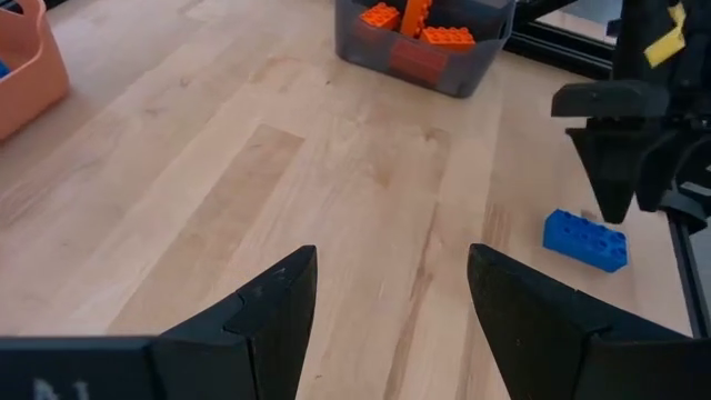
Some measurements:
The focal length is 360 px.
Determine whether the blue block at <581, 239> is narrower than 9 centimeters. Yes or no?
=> yes
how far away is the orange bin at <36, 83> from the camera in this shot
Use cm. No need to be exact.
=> Maybe 30 centimeters.
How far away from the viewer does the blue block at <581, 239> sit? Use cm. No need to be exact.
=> The blue block at <581, 239> sits about 31 centimeters away.
